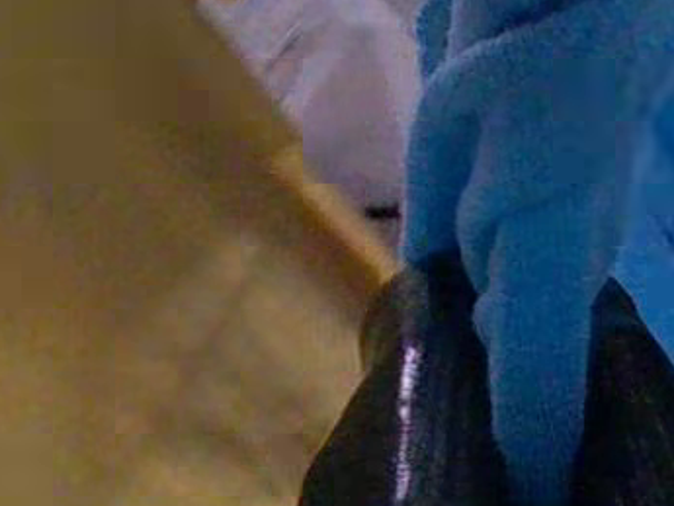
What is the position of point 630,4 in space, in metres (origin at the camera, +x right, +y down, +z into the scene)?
(0.024, -0.020, 0.063)

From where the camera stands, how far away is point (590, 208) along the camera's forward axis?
6.2 cm

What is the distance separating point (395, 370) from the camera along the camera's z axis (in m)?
0.065

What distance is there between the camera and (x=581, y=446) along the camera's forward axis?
0.061 meters

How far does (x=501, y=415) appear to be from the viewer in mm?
62

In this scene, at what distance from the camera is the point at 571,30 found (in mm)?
63

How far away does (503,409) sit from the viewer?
6.2 centimetres

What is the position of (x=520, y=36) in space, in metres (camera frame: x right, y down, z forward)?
(0.015, -0.018, 0.064)

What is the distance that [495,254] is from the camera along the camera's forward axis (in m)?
0.066

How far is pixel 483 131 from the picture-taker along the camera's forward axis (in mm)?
67

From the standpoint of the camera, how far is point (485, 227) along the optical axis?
6.7cm
